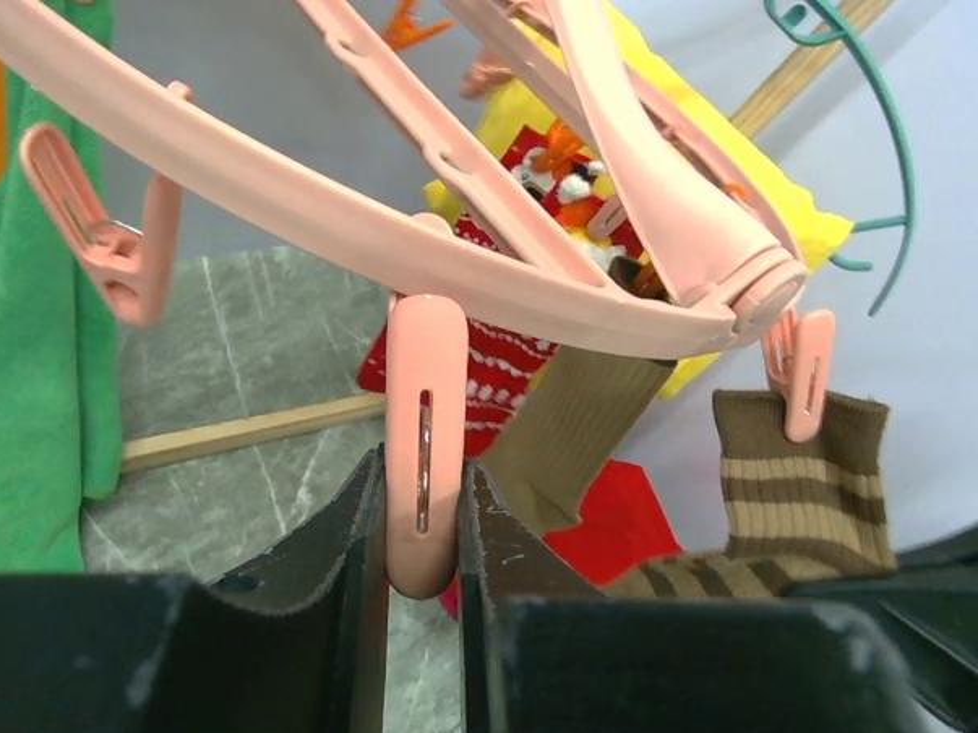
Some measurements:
Q1. Swiping the pink clip peg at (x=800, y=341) away from the gripper: left or right, from the camera's view?
A1. Right.

Q2. If this photo were placed immediately to the left of another photo, would the pink clip peg be closer to the join than to this photo's outer edge?
A2. Yes.

